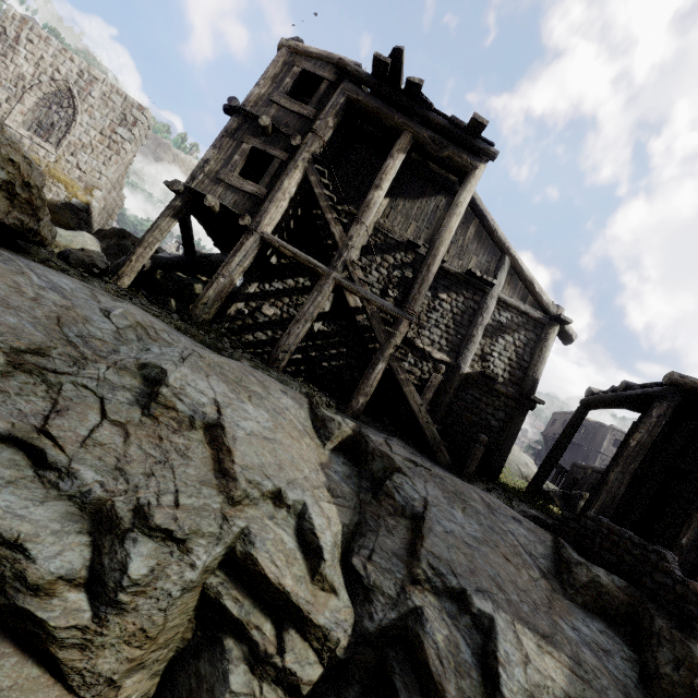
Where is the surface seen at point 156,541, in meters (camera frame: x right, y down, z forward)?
(-2.17, 2.17, 3.93)

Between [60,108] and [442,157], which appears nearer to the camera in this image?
[442,157]

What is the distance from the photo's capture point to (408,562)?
547 centimetres

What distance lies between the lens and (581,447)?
36.4m

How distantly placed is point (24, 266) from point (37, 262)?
120 centimetres

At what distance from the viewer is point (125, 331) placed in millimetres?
5551

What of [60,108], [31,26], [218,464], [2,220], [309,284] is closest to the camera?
[218,464]

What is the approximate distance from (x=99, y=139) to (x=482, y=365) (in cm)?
2064

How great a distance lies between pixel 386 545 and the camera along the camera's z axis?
5688 millimetres

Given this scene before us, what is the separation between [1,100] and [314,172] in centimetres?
1667

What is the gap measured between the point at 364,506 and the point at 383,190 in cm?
814

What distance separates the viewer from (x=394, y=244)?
1200cm

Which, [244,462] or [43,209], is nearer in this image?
[244,462]

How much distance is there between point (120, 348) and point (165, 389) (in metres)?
1.14

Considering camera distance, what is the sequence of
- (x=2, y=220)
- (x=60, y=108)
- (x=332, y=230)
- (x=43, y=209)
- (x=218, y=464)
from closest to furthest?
1. (x=218, y=464)
2. (x=2, y=220)
3. (x=43, y=209)
4. (x=332, y=230)
5. (x=60, y=108)

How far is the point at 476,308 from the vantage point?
11961 mm

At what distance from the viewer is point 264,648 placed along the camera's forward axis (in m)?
4.32

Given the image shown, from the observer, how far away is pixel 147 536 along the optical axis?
3887 millimetres

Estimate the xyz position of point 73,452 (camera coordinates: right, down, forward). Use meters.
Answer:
(-3.12, 1.17, 3.96)

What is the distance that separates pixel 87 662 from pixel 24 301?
168 inches

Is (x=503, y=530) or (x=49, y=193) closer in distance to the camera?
(x=503, y=530)

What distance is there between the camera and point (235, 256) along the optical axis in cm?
919

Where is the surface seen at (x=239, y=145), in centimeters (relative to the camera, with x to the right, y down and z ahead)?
(-308, -572, 982)
